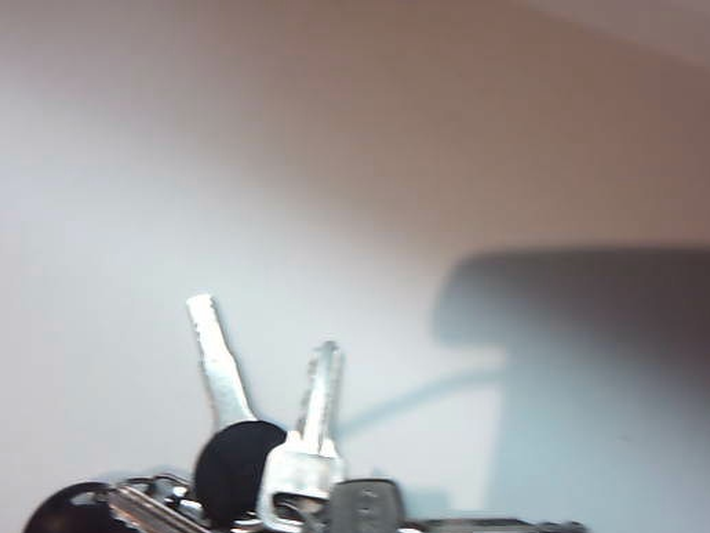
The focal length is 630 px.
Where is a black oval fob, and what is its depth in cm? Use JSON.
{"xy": [228, 470], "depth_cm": 16.3}
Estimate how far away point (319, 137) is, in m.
0.194
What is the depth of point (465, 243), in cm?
18.0
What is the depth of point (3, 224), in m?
0.199
